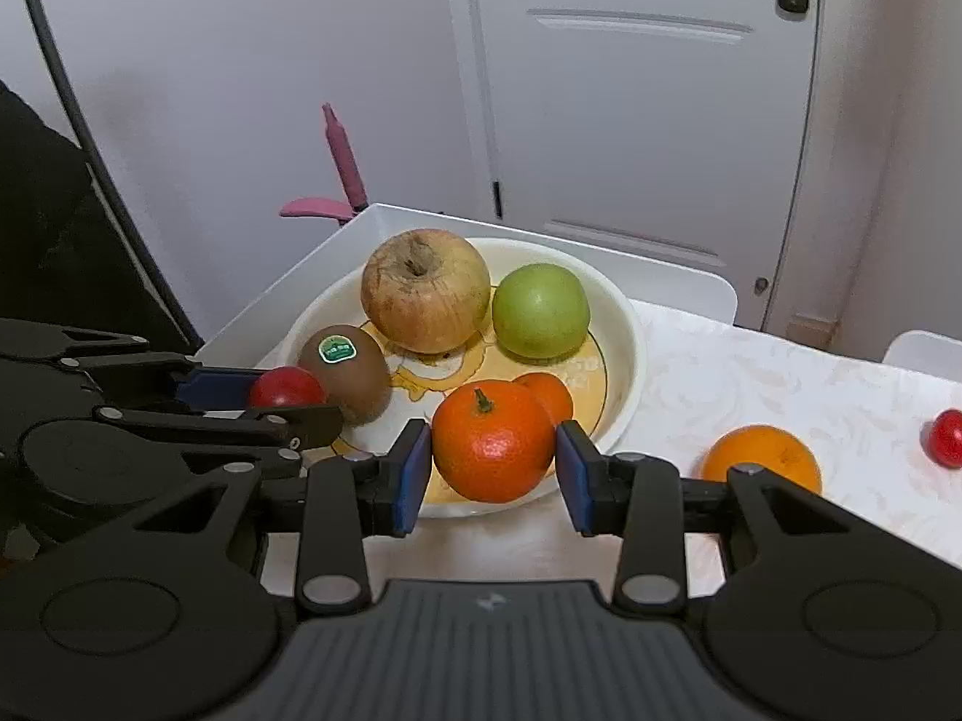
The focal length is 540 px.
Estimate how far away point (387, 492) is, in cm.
9.6
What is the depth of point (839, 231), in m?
1.026
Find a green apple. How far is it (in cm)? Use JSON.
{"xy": [540, 301], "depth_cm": 28.2}
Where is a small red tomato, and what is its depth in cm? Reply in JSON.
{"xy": [285, 386], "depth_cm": 20.9}
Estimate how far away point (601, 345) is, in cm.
30.3
